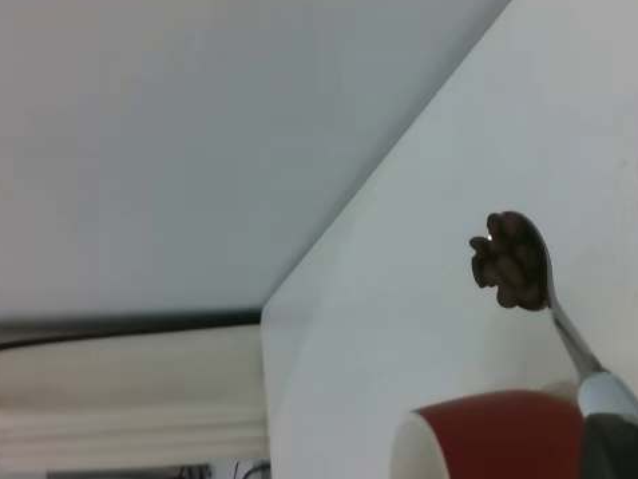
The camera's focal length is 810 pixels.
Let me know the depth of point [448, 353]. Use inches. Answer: The z-distance from the camera to point [448, 353] is 21.1in.
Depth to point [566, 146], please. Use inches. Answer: From where the picture was taken, point [566, 146] is about 16.1in away.
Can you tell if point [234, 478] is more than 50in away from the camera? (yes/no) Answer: yes
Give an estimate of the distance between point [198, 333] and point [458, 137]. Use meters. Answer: The distance separating point [198, 333] and point [458, 137] is roughly 0.598m.
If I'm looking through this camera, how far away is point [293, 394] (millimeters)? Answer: Measured from the camera, point [293, 394] is 903mm away.
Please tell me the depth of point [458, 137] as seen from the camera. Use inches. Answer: From the viewpoint of this photo, point [458, 137] is 20.6in away.
